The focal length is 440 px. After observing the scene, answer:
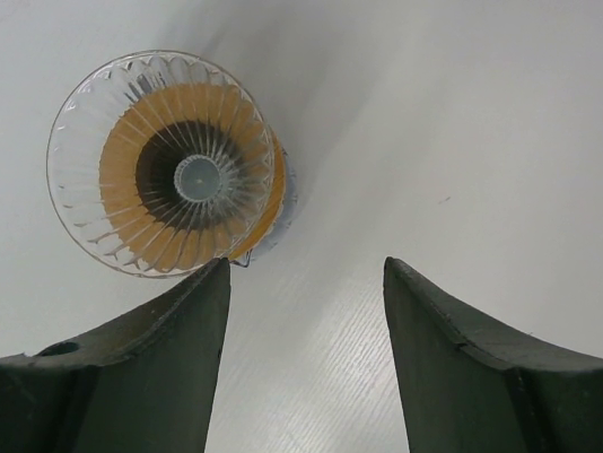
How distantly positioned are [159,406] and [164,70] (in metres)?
0.157

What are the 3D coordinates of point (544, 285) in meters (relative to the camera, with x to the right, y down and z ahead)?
(0.187, 0.045, 0.335)

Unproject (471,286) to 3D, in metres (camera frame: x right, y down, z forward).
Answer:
(0.130, 0.046, 0.335)

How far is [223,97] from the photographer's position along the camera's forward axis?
0.200 meters

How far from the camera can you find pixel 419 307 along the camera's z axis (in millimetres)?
99

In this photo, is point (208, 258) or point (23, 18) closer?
point (208, 258)

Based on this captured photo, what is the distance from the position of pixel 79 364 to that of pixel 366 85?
1.034ft

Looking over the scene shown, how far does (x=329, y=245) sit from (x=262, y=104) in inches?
4.73

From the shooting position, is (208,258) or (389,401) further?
(389,401)

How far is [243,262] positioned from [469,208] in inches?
7.00

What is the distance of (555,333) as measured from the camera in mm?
334

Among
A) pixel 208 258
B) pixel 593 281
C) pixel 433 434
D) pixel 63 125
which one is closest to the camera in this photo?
pixel 433 434

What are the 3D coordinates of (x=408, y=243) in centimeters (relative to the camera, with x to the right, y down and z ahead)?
(8.2, 1.3, 33.6)

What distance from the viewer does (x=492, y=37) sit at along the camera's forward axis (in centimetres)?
33.9

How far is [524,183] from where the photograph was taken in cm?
33.7

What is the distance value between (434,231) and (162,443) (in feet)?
0.940

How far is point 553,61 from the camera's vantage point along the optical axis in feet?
1.111

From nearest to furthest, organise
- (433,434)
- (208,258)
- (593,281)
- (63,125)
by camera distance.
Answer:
1. (433,434)
2. (63,125)
3. (208,258)
4. (593,281)

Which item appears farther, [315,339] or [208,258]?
[315,339]

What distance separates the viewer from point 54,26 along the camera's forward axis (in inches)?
13.49

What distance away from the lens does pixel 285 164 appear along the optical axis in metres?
0.338

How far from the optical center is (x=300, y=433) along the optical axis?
33.5 cm

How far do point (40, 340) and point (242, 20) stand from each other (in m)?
0.291
